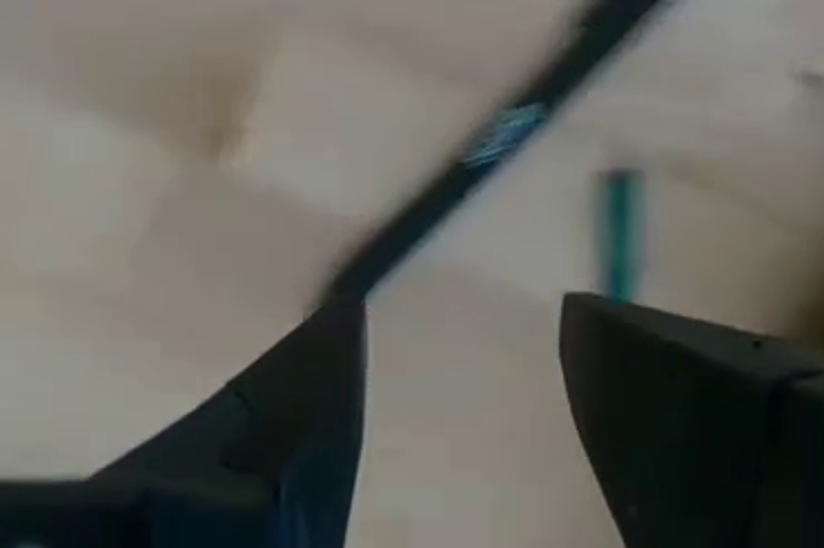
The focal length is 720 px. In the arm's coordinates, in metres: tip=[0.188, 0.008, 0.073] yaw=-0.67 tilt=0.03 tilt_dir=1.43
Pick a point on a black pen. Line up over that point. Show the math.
Black pen: at (522, 116)
Spot straight below the gripper: (458, 165)
Error right in the image ≈ 0.016 m
Error up in the image ≈ 0.013 m
Image right, in the arm's axes = (cos(yaw), sin(yaw)) = (cos(-0.67), sin(-0.67)) = (0.784, -0.621)
Image up, in the arm's axes = (-sin(yaw), cos(yaw)) = (0.621, 0.784)
Move = error right × image right + error up × image up = 0.016 × (0.784, -0.621) + 0.013 × (0.621, 0.784) = (0.021, 0.000) m
Goal = tip + move = (0.188, 0.008) + (0.021, 0.000) = (0.209, 0.008) m
Length of the move = √(0.021² + 0.000²) = 0.021 m
Lined up to begin with (within 0.02 m)? 0.021 ≥ 0.02, so no
